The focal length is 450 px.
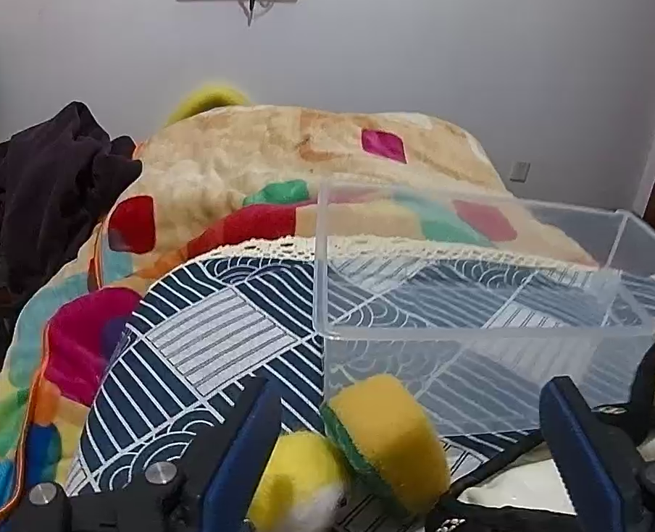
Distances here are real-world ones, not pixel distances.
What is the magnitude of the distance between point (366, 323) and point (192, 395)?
12.0 cm

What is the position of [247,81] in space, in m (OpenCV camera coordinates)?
(-0.296, -0.628, 1.433)

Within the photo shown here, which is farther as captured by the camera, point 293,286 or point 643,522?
point 293,286

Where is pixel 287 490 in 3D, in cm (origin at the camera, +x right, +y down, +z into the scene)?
(-1.6, 7.5, 13.7)

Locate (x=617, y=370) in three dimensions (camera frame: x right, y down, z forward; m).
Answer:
(0.144, 0.054, 0.186)

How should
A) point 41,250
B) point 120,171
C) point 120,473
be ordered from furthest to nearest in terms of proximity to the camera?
1. point 120,171
2. point 41,250
3. point 120,473

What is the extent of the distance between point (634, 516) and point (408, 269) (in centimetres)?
29.3

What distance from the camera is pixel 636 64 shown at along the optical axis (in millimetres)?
1580

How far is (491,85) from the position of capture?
1.57 metres

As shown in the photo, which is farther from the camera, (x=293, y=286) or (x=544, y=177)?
(x=544, y=177)

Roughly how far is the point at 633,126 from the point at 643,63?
1.111ft

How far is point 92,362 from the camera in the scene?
424 millimetres

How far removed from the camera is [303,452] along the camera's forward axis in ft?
0.48

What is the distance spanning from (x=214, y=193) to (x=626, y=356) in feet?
1.86

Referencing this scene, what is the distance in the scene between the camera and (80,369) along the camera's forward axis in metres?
0.41

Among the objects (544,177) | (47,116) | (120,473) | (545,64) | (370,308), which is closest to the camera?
(120,473)

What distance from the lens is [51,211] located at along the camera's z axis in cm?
57.0

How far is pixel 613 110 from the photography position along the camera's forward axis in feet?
5.57

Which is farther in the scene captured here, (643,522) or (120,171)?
(120,171)

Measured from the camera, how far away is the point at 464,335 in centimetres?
16.7

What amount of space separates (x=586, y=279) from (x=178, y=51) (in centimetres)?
143.8

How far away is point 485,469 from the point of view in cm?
17.2
